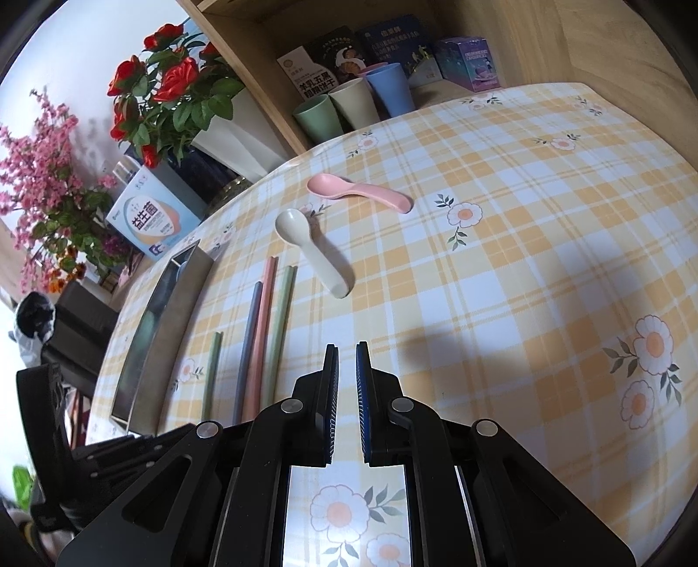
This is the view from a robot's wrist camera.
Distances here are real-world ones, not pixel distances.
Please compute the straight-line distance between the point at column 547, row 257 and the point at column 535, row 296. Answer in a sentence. A straight line from the point at column 547, row 257 to the point at column 535, row 296 would be 3.3cm long.
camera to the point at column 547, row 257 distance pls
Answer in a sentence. From the viewpoint of this photo, the point at column 547, row 257 is 14.2cm away.
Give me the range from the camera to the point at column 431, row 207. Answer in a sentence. The depth at the point at column 431, row 207 is 22.0cm.
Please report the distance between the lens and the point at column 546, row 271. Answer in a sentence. In camera coordinates, the point at column 546, row 271 has a depth of 13.8cm.
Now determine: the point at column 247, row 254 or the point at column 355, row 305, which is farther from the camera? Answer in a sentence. Depth comparison of the point at column 247, row 254 and the point at column 355, row 305: the farther is the point at column 247, row 254.
